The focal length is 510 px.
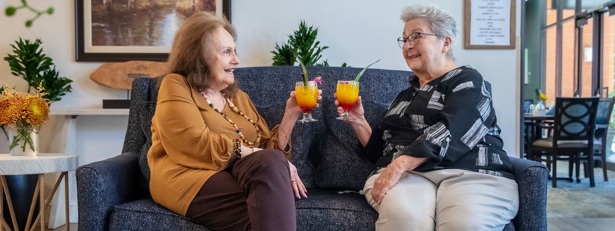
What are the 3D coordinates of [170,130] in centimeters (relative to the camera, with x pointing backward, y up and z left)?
(-176, -5, 47)

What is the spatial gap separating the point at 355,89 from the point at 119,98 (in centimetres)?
192

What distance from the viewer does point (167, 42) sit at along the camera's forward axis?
129 inches

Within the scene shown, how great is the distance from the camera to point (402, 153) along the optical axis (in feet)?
6.09

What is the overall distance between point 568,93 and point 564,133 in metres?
4.16

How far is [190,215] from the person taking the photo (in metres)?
1.72

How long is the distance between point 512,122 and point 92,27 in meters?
2.71

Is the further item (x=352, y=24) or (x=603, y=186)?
(x=603, y=186)

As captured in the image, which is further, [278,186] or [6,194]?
[6,194]

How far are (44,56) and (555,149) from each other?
4353 millimetres

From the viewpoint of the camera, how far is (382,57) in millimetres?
3216

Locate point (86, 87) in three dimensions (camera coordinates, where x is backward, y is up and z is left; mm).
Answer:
(-3281, 179, 1417)

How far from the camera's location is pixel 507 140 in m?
3.15

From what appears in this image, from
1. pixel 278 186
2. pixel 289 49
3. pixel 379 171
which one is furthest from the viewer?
pixel 289 49

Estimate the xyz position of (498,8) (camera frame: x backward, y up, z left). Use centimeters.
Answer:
(-313, 66, -118)

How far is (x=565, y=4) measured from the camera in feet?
26.7

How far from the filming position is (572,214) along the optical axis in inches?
143

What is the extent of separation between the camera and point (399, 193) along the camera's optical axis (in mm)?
1735

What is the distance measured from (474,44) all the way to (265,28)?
1319 millimetres

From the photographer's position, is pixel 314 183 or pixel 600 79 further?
pixel 600 79

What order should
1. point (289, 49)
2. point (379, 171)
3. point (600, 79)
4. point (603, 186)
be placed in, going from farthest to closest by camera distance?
point (600, 79)
point (603, 186)
point (289, 49)
point (379, 171)

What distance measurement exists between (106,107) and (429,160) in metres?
2.23

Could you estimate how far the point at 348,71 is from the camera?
96.7 inches
